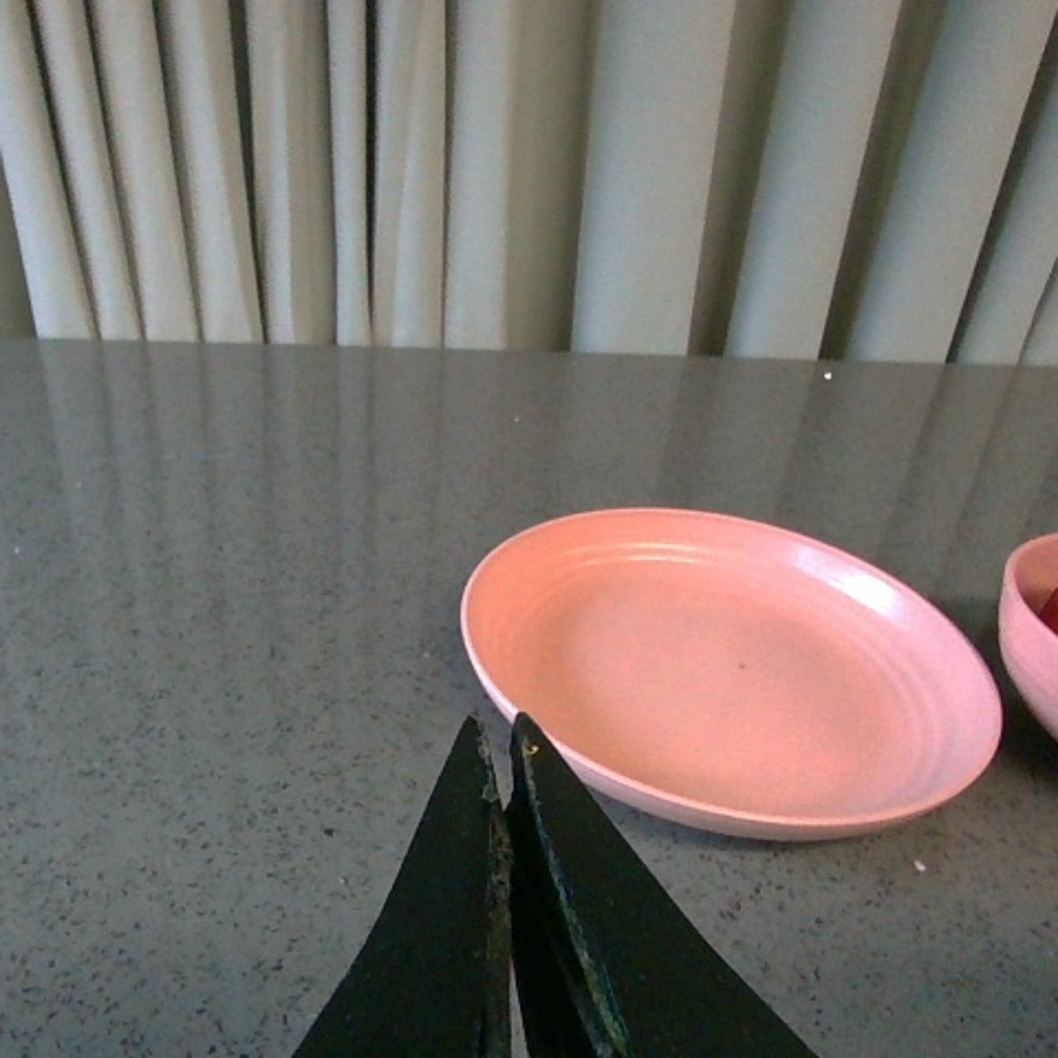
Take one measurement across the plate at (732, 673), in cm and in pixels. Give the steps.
True size ≈ 18.9 cm
Edge pixels: (460, 608), (997, 742)
Apparent size = √((997 − 460)² + (742 − 608)²) = 553 px
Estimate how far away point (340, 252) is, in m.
0.707
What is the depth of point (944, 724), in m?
0.315
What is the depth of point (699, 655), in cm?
36.6
